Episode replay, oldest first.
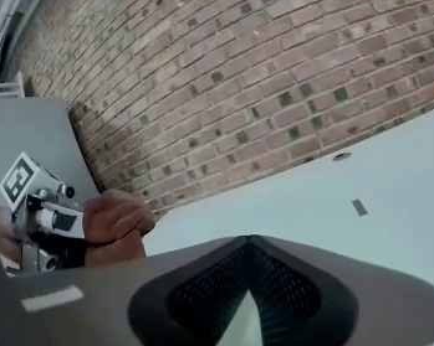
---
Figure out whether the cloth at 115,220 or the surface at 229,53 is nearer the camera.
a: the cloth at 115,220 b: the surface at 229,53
a

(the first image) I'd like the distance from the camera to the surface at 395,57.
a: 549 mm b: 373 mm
b

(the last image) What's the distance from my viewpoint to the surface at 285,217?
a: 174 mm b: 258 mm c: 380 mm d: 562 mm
c

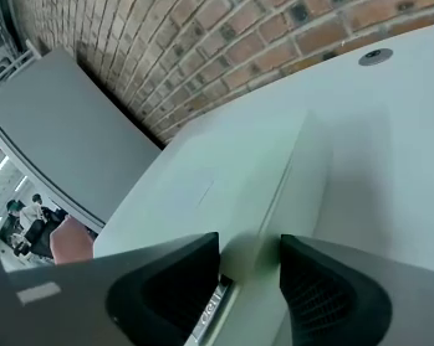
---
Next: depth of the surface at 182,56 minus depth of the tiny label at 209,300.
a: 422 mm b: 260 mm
a

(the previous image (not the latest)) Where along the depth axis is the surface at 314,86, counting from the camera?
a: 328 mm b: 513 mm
b

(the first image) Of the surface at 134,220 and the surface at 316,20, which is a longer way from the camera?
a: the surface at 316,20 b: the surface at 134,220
a

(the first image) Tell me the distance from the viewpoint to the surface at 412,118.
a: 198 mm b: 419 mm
b

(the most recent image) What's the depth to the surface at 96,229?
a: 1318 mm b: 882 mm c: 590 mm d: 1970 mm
b

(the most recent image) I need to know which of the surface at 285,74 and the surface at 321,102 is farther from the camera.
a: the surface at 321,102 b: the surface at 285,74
b

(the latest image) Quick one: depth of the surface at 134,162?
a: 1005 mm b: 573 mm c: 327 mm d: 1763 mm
a

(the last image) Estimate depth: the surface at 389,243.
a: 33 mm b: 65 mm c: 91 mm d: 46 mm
c

